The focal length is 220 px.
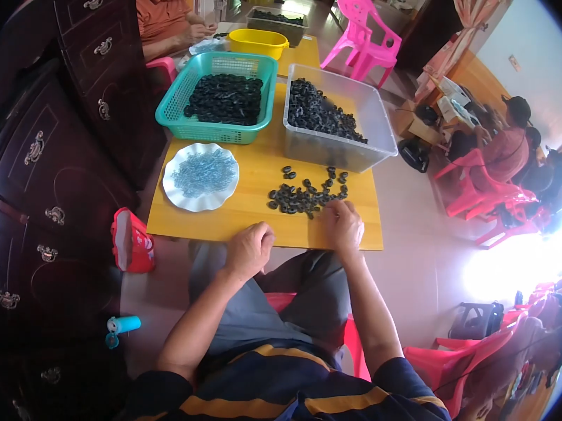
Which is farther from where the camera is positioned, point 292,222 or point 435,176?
point 435,176

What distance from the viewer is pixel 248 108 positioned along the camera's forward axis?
0.599 m

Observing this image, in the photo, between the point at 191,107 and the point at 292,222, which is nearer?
the point at 292,222

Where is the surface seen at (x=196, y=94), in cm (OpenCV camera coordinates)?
(-27.2, -37.4, 58.8)

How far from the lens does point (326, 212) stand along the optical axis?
50.3 centimetres

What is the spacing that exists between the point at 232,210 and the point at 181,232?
128 mm

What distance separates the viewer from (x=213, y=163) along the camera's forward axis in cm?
50.1

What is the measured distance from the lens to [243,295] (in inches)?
19.85

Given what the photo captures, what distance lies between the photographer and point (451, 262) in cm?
110.1

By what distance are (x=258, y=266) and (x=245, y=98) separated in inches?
19.87

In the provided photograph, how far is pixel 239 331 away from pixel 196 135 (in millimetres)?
492

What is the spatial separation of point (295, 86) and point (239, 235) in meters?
0.440

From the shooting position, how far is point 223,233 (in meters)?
0.466

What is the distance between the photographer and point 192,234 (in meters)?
0.455

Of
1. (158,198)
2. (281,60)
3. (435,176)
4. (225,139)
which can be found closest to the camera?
(158,198)

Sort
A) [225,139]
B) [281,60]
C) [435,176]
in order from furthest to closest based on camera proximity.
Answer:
1. [435,176]
2. [281,60]
3. [225,139]

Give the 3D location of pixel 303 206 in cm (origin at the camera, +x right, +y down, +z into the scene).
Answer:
(5.3, -1.0, 52.5)

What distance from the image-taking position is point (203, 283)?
0.463 m

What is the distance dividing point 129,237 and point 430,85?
8.203 feet

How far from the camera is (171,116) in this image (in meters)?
0.506

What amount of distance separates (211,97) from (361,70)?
1265 mm

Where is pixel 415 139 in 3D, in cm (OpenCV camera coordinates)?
(103.5, -54.9, 137.8)
